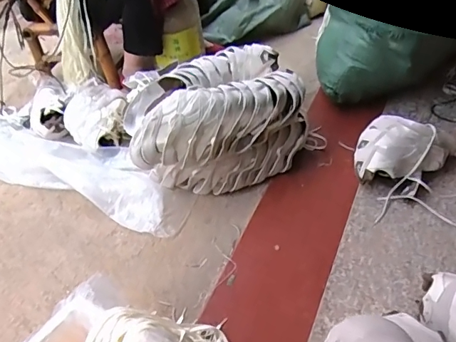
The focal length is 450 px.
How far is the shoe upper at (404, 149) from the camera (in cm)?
115.1
